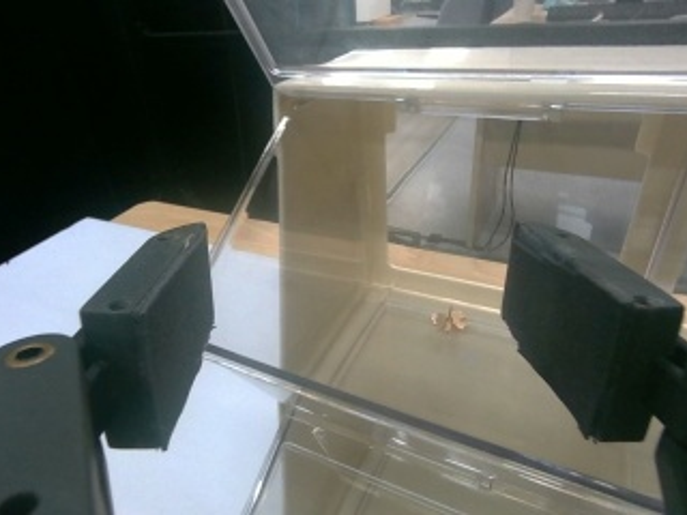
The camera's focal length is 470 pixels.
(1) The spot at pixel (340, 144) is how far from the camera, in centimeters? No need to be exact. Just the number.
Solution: 20
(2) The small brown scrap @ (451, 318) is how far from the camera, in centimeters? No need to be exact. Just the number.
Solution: 24
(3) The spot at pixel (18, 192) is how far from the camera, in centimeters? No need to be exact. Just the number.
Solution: 108
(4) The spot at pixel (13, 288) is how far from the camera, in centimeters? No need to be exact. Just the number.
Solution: 52
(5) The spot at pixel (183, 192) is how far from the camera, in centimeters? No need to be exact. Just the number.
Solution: 144
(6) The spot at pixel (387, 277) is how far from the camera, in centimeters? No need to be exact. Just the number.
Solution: 26
